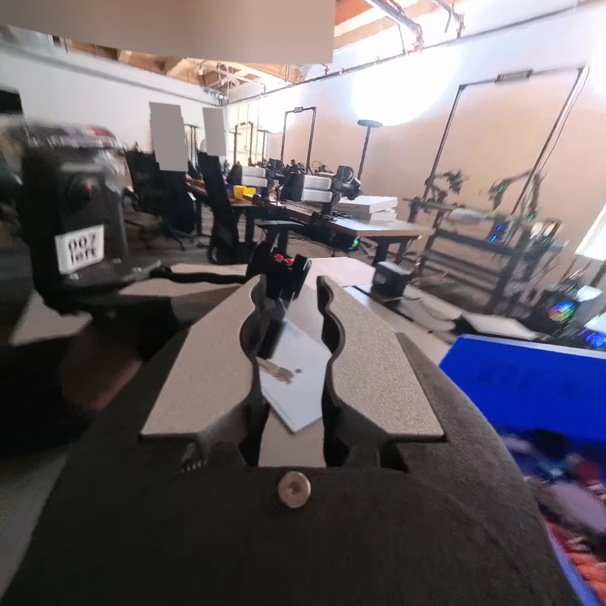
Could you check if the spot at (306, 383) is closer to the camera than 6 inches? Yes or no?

No

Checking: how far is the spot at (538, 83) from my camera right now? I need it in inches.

103.5

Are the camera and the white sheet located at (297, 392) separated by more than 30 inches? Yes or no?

No

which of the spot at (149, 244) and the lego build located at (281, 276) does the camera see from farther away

spot at (149, 244)

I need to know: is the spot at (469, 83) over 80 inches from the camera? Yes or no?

Yes

